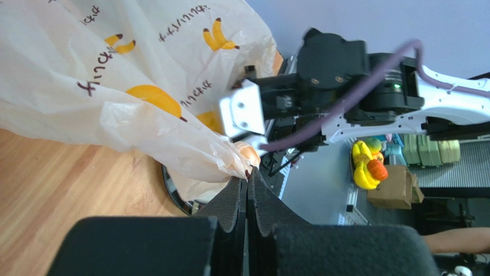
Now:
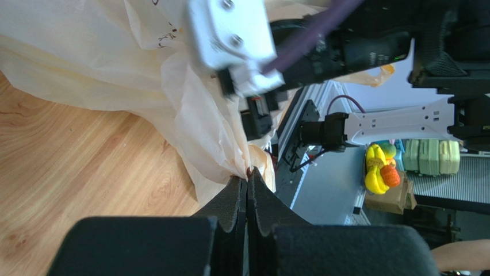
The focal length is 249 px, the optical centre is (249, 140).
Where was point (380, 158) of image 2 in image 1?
[365, 154]
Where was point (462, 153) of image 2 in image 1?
[460, 140]
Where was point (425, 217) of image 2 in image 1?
[438, 209]
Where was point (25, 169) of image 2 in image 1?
out of view
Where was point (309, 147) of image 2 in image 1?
[288, 151]
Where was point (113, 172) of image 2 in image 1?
[83, 194]
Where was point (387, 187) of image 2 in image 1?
[377, 181]
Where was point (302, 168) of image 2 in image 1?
[283, 172]
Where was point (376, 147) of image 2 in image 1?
[360, 143]
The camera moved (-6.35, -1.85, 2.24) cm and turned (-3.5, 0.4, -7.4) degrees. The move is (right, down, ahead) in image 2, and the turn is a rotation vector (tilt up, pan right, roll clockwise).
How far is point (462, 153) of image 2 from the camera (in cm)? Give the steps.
Same point in image 1: (460, 140)
Lens distortion: small
Without the rotation = (460, 140) rotated by (3.5, -0.4, 7.4) degrees = (456, 152)
Shift in x = 456 − 462 = -6 px, too small to triangulate
Depth by eye ≈ 382.3 cm
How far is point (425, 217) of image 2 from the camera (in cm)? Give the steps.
Same point in image 1: (438, 209)
Lens distortion: small
Without the rotation = (438, 209) rotated by (3.5, -0.4, 7.4) degrees = (423, 216)
Shift in x = 423 − 425 = -2 px, too small to triangulate
Depth by eye ≈ 432.5 cm
